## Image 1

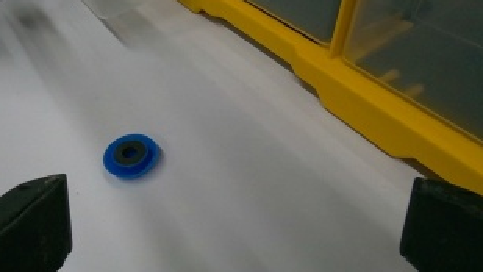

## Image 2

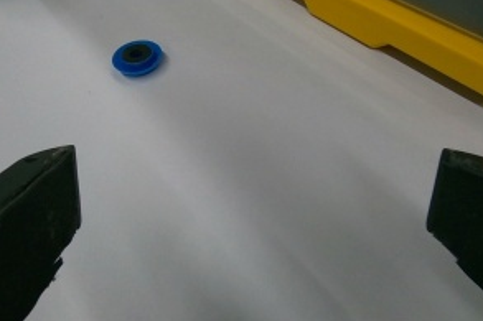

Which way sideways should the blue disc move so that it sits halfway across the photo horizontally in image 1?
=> Right
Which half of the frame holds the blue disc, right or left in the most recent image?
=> Left
